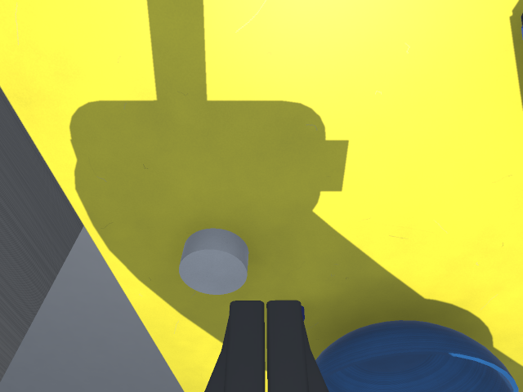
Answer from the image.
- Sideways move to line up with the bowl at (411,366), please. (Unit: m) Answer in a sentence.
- The left/right gap between the gripper fingers and the bowl at (411,366) measures 0.119 metres right.
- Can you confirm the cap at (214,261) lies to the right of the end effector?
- No.
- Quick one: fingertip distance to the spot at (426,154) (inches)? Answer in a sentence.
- The Euclidean distance from the gripper fingertips to the spot at (426,154) is 5.1 inches.
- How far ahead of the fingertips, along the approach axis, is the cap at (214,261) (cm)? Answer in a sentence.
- The approach depth from the fingertips to the cap at (214,261) is about 8.7 centimetres.
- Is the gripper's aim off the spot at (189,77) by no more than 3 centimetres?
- No.
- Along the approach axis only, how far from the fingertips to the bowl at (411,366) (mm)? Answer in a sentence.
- In the pointing direction, the distance still to close between the jaws and the bowl at (411,366) is 98 millimetres.
